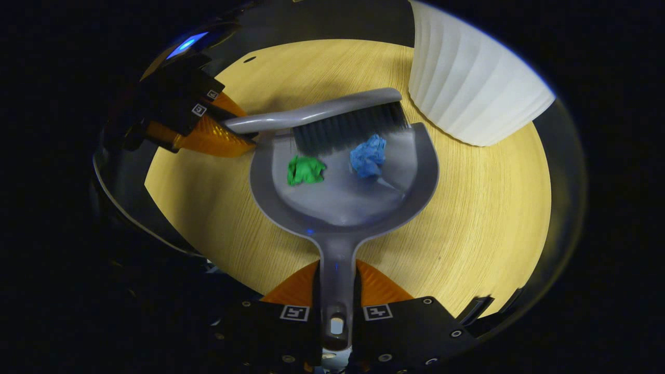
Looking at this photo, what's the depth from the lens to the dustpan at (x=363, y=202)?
180mm.
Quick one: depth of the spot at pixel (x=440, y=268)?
155mm.
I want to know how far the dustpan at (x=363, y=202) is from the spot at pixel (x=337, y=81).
249mm.
